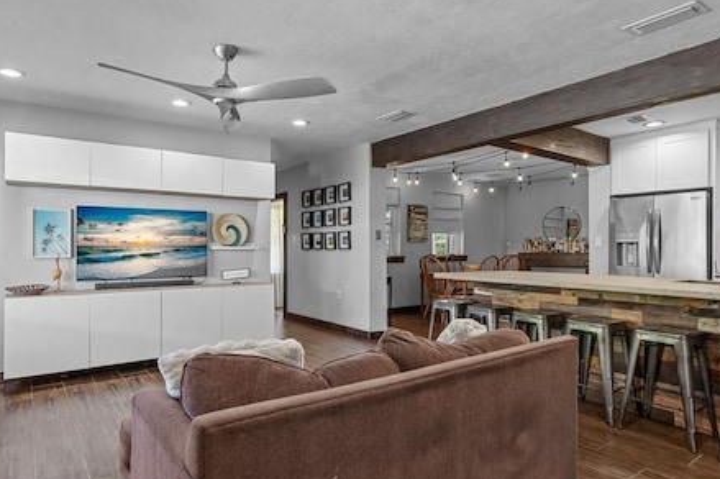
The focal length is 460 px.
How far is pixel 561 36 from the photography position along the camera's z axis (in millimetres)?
2967

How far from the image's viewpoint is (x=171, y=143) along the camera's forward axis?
4.71 metres

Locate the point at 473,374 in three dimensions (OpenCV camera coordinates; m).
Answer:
(0.40, 0.48, 1.67)

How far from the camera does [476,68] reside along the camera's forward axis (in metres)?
3.44

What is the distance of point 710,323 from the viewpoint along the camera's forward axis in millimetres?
3092

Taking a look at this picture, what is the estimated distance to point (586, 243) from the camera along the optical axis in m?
7.97

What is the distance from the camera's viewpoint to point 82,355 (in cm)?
384

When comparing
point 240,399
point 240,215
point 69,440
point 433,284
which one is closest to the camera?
point 240,399

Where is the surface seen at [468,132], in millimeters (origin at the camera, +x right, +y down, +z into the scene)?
(1063, -1073, 4728)

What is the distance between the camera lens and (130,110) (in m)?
4.19

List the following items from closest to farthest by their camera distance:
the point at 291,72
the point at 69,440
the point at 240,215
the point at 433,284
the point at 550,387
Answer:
the point at 550,387 → the point at 69,440 → the point at 291,72 → the point at 240,215 → the point at 433,284

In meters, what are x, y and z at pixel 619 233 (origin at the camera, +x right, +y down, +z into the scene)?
(3.05, -0.06, 5.73)

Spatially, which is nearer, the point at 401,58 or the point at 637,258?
the point at 401,58

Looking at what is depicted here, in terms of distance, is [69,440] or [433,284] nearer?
[69,440]

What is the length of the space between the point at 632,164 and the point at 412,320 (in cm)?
362

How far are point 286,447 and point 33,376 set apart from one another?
3.62 m

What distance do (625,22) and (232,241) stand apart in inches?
155

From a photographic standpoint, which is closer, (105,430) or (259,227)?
(105,430)

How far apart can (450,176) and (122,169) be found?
20.3 ft

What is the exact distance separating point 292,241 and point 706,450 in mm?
5693

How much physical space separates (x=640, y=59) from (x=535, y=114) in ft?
2.85

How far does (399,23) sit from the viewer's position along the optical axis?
2707mm

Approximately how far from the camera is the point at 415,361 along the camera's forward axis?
1687 mm
